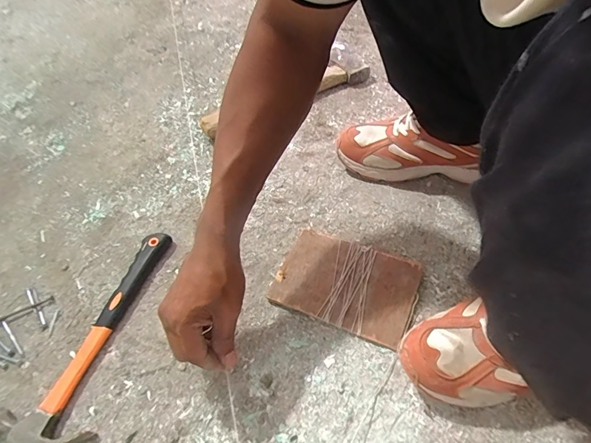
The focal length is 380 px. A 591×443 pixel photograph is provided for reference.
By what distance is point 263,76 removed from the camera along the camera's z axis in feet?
1.235

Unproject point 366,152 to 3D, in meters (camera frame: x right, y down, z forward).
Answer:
(0.110, -0.106, 0.587)

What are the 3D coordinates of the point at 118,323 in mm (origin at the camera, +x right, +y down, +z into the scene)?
(-233, 134, 506)

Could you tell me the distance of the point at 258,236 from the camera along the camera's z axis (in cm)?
57.3

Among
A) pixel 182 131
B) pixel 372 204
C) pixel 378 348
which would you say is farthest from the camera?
pixel 182 131

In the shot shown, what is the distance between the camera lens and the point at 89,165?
69.3 centimetres

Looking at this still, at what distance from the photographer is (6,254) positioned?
0.592 metres

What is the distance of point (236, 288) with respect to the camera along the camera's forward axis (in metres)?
0.395

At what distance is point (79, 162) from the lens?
27.33 inches

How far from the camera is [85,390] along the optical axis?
466 millimetres

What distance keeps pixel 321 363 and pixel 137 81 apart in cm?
68.5

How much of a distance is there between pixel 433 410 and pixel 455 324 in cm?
9.9

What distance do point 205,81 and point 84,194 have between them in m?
0.332

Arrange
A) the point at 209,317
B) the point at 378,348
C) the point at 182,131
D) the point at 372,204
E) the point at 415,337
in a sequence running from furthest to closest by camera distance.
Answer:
1. the point at 182,131
2. the point at 372,204
3. the point at 378,348
4. the point at 415,337
5. the point at 209,317

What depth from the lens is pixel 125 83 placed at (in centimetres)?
80.3

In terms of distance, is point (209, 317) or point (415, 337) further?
point (415, 337)

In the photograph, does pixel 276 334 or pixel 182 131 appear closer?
pixel 276 334

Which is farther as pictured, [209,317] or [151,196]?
[151,196]

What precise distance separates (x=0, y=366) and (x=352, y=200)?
52.2 centimetres

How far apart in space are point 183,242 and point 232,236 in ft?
0.700

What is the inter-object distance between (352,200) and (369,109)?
0.714 feet

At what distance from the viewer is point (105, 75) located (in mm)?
822

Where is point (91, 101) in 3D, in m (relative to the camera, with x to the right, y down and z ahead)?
(-0.415, -0.243, 0.783)
